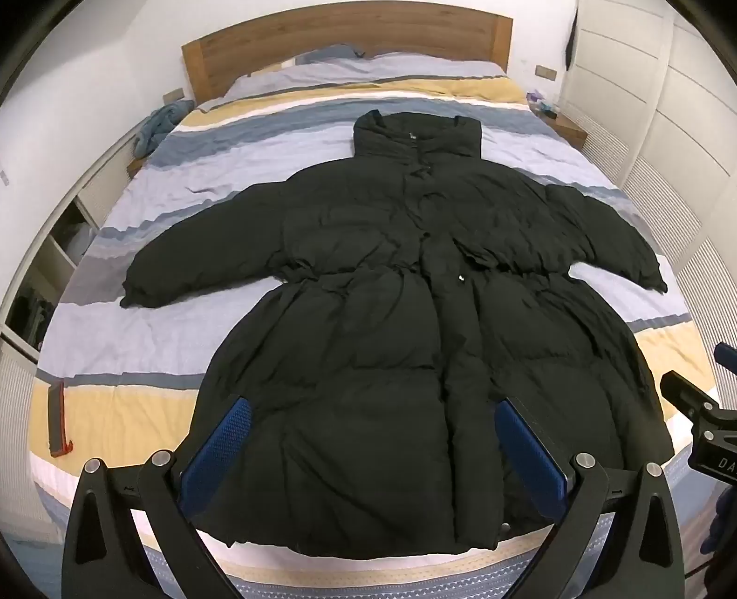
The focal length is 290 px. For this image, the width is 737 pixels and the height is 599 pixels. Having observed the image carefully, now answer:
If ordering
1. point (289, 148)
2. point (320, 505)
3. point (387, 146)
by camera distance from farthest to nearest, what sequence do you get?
point (289, 148), point (387, 146), point (320, 505)

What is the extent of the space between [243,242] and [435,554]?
0.469 m

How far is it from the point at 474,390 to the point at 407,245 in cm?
20.7

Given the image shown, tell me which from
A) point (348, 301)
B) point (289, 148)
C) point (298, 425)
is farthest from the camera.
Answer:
point (289, 148)

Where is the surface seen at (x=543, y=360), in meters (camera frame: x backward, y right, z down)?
(-0.256, 0.183, 0.062)

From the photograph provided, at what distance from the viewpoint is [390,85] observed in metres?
0.988

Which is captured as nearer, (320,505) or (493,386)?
(320,505)

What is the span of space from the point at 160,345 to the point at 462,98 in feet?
4.293

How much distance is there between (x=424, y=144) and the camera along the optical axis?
1.764ft

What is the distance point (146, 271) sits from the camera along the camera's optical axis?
0.383 metres

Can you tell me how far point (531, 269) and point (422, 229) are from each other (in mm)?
171

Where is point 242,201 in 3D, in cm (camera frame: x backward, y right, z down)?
(-46.5, -22.8, -17.9)

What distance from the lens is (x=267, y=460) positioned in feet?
0.678

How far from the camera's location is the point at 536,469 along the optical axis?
0.065m

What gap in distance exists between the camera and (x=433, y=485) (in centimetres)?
19.1

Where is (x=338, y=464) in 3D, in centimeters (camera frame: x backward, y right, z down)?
(-20.7, -2.5, 13.4)

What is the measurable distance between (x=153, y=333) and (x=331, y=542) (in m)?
0.394

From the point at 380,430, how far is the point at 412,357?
0.247 ft

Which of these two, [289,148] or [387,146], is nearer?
[387,146]

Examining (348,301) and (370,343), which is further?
(348,301)

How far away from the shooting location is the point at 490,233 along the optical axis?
0.378 metres

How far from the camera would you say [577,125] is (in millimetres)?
1130

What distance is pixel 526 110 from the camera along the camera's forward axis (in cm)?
92.4
